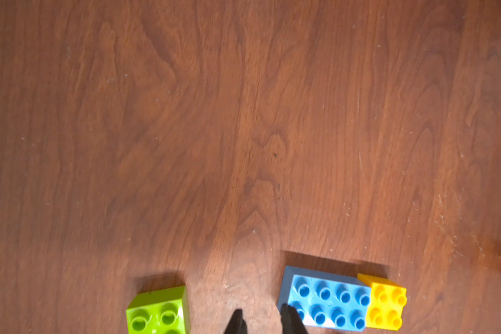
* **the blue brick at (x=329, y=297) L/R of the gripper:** right
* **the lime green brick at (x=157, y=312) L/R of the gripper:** left
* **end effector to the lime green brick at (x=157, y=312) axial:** 0.9 in
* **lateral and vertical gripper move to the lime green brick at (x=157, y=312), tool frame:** 2.6 in left and 1.4 in down
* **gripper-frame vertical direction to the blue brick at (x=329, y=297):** down
